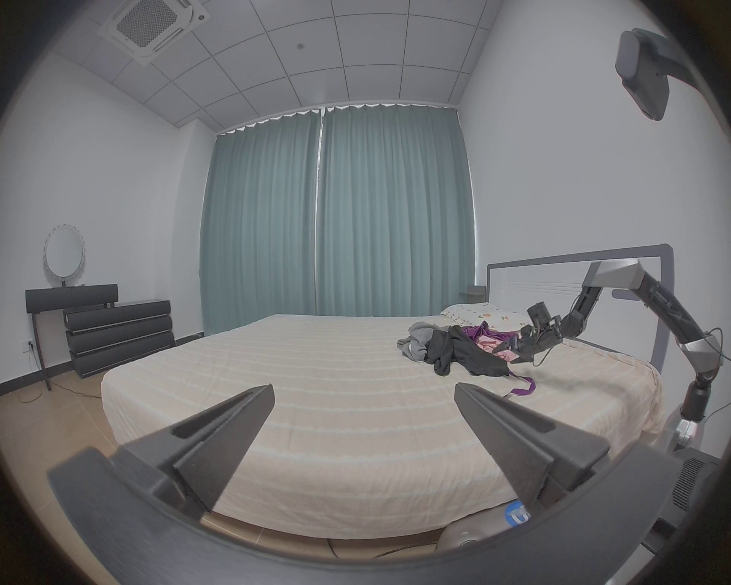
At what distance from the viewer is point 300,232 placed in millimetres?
1990

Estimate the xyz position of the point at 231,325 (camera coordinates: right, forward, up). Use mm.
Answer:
(-1636, 2123, -407)

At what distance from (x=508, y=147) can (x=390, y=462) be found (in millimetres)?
1973

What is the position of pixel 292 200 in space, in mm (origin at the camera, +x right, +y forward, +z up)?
(-794, 1972, 1010)

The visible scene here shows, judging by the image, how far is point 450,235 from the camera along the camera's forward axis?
1.92m

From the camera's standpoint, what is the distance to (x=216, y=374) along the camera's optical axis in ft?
1.78

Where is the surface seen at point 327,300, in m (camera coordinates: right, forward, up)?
(-0.380, 2.025, -0.079)

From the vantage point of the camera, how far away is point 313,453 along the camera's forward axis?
29.9 centimetres

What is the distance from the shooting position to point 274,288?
2.05m

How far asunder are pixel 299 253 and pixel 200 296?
1.53m

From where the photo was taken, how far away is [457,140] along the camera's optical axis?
1.82m

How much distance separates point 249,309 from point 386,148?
2.39 metres

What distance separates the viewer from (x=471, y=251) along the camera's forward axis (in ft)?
6.30

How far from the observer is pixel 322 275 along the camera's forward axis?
2011mm

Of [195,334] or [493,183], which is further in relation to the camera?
[195,334]

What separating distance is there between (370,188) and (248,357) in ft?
6.21

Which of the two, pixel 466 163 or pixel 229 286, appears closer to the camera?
pixel 466 163

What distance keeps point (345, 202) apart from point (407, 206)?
0.65 meters

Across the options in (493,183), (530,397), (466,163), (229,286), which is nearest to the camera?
(530,397)

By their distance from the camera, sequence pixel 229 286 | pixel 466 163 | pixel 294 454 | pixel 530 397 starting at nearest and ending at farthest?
pixel 294 454 → pixel 530 397 → pixel 466 163 → pixel 229 286

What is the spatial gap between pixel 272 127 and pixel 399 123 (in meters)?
1.59

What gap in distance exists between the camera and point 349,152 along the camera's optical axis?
190.4cm

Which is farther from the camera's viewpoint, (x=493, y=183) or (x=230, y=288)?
(x=230, y=288)
